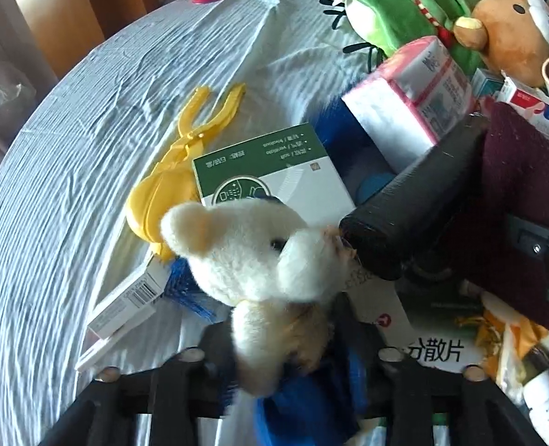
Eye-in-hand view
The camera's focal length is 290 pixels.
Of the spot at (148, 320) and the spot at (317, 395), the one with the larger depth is the spot at (148, 320).
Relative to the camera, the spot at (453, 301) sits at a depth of one hundred fifty-one millimetres.
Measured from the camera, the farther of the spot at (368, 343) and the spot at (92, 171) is the spot at (92, 171).
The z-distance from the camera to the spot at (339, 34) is three hundred twenty-five millimetres.
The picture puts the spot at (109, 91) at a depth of three hundred thirteen millimetres.
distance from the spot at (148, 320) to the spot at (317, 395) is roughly one hundred forty-three millimetres
